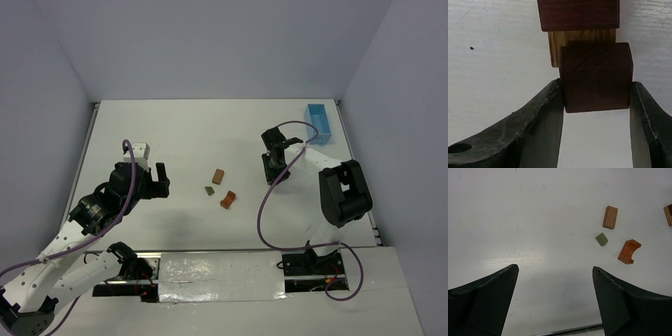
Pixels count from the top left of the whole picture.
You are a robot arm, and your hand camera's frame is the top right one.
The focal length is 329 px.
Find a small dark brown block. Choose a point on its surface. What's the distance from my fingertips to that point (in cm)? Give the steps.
Where the fingertips would meet: at (596, 89), depth ~ 14.9 cm
Small dark brown block: at (596, 74), depth ~ 13.4 cm
Forward = object depth - fingertip depth = 13.4 - 14.9 = -1.5 cm
Right of the fingertips ~ 0.1 cm
Down from the fingertips ~ -0.8 cm
Straight-line distance = sqrt(forward**2 + right**2 + down**2) = sqrt((-1.5)**2 + 0.1**2 + (-0.8)**2) = 1.7 cm
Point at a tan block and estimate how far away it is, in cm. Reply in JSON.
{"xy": [557, 46], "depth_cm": 14.6}
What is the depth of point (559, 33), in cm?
14.2
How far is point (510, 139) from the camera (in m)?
0.081
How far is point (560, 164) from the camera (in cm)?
21.6
